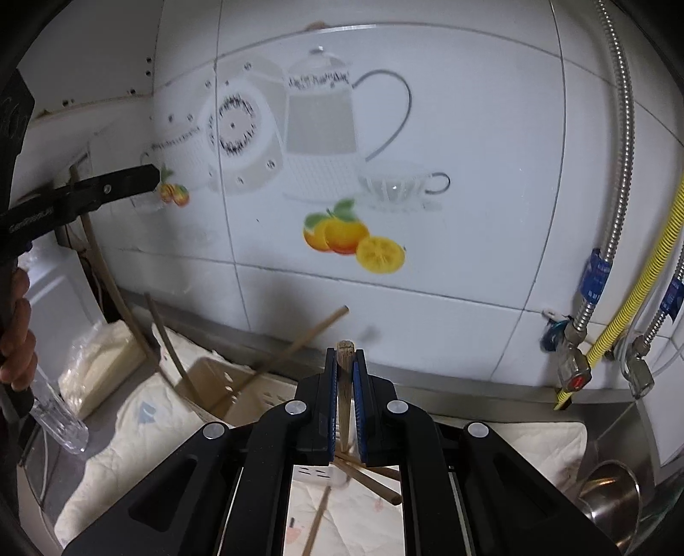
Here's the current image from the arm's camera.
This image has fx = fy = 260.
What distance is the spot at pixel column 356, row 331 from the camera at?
Around 30.1 centimeters
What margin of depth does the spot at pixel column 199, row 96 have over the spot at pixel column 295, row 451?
Around 14.0 centimeters
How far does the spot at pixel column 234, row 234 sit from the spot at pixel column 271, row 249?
Around 5.2 centimeters
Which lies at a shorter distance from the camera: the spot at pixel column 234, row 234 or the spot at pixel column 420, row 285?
The spot at pixel column 420, row 285
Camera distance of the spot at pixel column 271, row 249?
Around 27.8 centimeters
